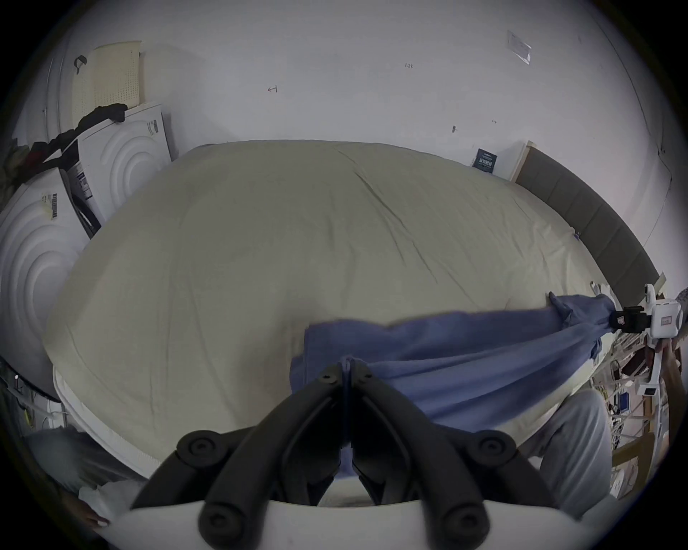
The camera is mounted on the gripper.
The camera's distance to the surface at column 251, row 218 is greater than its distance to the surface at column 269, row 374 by 159 millimeters.
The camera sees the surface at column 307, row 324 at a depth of 228 millimeters.
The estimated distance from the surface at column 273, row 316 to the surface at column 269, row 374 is 69 millimeters.
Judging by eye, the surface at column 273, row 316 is 229 millimeters from the camera.
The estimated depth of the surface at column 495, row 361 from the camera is 168 millimeters.
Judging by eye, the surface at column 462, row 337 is 226 millimeters from the camera.
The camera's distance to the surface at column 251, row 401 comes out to 164 millimeters.
